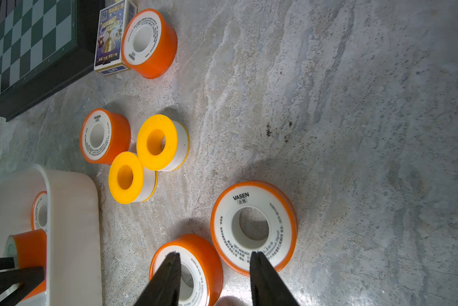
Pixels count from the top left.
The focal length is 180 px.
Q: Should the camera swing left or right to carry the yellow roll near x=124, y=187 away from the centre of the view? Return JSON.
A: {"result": "right"}
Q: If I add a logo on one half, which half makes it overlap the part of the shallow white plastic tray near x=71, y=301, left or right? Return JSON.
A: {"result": "left"}
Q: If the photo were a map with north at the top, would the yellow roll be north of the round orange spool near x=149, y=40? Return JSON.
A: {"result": "no"}
